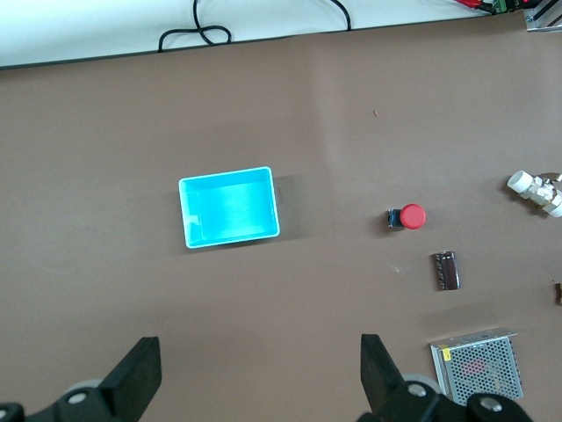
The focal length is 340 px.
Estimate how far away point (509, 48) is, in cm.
60.6
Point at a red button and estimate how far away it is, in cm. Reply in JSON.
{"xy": [413, 214], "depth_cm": 51.0}
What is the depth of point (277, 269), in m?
0.583
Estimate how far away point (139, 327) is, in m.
0.578
